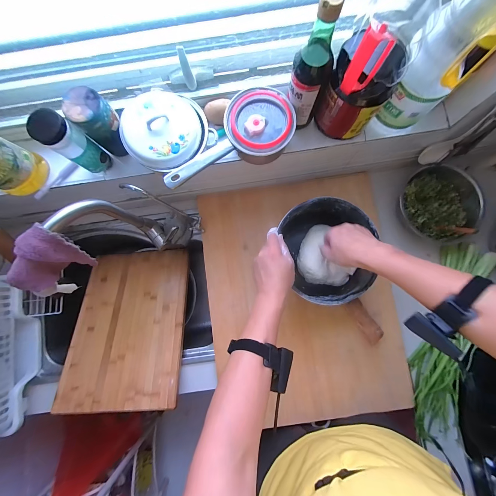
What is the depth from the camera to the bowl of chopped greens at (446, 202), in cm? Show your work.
Edge pixels: (399, 202), (484, 202)
Real size across the view ≈ 23.3 cm
Size in pixels = 484 - 399 = 85 px
Focal length ≈ 240 px
Depth = focal length × real size / size in pixels = 240 × 23.3 / 85 = 65.8 cm
